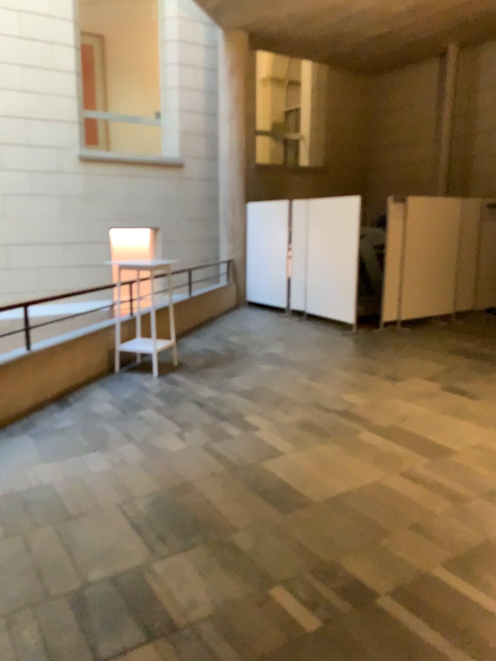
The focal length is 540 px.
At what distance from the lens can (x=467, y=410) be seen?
4512 millimetres

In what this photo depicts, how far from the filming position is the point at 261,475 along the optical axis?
341 cm

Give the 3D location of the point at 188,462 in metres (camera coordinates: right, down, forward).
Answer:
(-0.39, 0.92, 3.58)

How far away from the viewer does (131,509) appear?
3.01 metres

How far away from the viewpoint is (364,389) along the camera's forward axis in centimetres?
498

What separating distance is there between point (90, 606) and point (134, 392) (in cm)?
275

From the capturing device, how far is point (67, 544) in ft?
8.79

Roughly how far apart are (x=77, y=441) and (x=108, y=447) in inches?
10.1

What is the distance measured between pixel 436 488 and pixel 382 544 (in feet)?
2.43

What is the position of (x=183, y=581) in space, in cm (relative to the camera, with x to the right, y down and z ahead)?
(-29, 116, 243)

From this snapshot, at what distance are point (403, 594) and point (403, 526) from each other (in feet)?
1.75

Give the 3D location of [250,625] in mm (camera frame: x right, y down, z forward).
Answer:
(15, 1214, 2168)

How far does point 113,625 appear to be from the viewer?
7.07ft

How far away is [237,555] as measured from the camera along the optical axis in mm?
2617

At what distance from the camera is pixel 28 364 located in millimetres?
4504

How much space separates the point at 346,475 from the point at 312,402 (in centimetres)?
128

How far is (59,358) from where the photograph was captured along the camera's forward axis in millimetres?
4777

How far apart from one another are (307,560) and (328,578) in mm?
152
